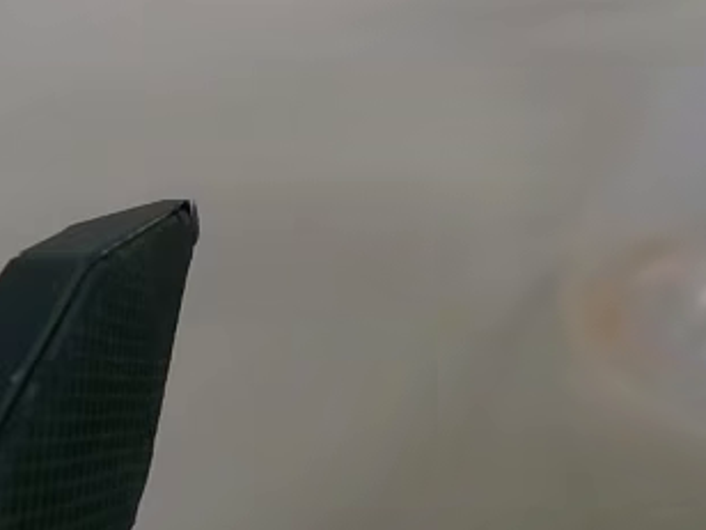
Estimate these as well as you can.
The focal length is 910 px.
pixel (1,388) range from camera - 64 millimeters
pixel (118,221) depth from viewpoint - 93 millimeters
sensor-to-pixel (617,343) distance - 250 millimeters
closest between pixel (21,315) and pixel (159,232) - pixel (21,315)
